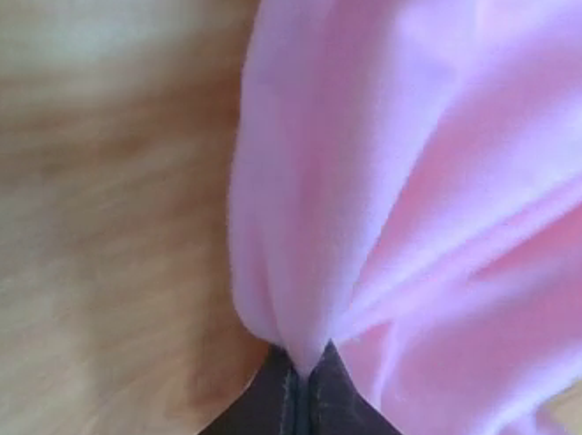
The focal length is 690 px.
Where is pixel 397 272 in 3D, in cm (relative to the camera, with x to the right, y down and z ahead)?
(2.8, 1.4, 17.8)

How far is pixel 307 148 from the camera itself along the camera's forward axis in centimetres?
15.2

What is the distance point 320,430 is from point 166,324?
9.2cm

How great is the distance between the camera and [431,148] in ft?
0.566

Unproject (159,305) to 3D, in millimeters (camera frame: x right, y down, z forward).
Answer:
(-33, 22, 171)

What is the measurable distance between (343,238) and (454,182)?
0.141 ft

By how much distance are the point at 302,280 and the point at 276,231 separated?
0.042 ft

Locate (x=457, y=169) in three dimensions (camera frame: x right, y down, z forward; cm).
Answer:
(4.3, -1.2, 17.6)

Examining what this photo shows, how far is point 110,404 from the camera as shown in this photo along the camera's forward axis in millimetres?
181

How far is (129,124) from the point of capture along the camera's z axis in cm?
14.2

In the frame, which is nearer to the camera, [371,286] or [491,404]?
[371,286]

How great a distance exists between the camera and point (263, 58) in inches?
5.72

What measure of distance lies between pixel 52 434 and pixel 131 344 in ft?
0.107

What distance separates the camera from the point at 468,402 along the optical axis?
0.228 m

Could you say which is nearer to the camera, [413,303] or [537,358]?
[413,303]

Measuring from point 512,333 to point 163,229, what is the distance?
12.9cm

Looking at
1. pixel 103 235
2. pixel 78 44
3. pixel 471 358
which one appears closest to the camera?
pixel 78 44

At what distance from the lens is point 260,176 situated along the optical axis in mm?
153

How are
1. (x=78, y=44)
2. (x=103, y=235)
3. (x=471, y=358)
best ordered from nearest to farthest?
(x=78, y=44), (x=103, y=235), (x=471, y=358)

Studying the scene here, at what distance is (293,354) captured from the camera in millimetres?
128

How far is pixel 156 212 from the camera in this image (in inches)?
6.13

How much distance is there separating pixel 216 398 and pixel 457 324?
0.263 feet

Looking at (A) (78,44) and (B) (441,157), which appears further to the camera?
(B) (441,157)
